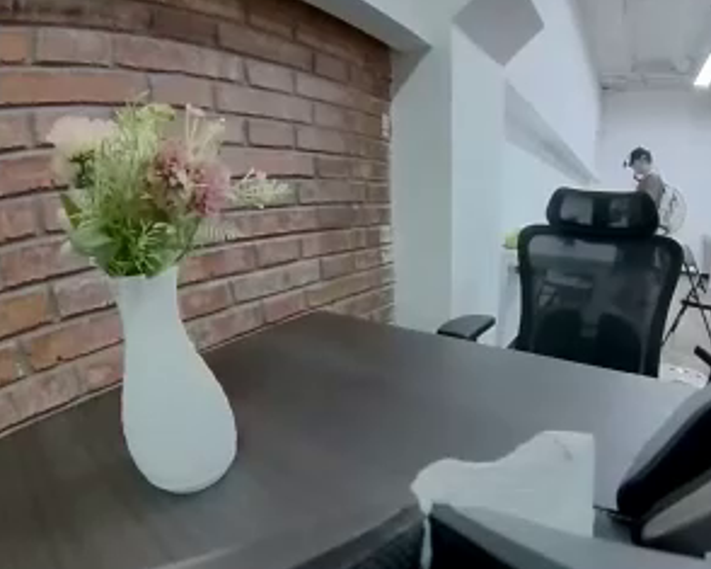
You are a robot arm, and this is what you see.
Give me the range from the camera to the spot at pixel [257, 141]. 28.0 inches
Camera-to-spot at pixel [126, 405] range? 11.4 inches
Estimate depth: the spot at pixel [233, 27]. 24.7 inches
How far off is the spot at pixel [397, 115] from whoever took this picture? 39.9 inches
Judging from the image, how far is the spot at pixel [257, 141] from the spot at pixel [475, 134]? 25.3 inches
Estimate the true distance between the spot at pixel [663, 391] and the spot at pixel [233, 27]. 37.4 inches
